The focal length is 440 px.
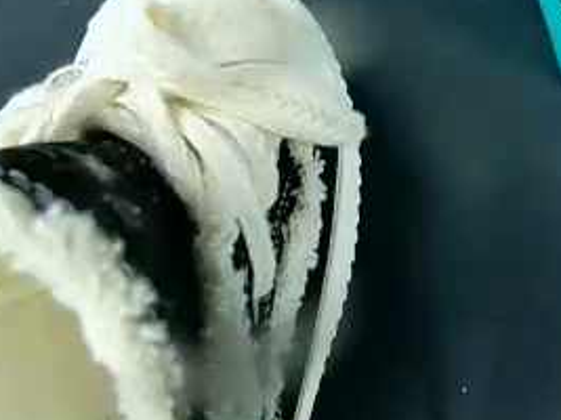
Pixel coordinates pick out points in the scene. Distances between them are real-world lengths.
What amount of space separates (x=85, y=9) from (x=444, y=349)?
210 mm

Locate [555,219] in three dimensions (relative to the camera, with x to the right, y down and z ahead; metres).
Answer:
(0.125, 0.000, 0.173)

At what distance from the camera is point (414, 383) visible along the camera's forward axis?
163 millimetres

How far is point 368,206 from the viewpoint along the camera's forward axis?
0.167m

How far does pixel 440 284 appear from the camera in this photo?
0.547ft

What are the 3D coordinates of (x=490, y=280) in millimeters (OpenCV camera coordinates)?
(88, 27, 169)

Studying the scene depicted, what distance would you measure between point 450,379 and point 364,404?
0.038 m

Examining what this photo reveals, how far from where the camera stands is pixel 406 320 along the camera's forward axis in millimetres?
165

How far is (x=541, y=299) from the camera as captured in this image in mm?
170

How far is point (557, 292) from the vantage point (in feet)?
0.560

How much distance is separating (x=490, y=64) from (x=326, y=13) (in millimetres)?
76

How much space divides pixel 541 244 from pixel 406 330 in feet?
0.245

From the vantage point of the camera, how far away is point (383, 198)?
0.549 ft

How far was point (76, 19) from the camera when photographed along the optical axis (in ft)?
0.546

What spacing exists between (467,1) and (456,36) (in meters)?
0.023

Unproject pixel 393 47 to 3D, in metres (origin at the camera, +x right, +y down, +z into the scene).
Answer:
(0.047, -0.069, 0.173)

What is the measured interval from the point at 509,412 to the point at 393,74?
155 mm

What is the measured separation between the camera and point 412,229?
167 millimetres
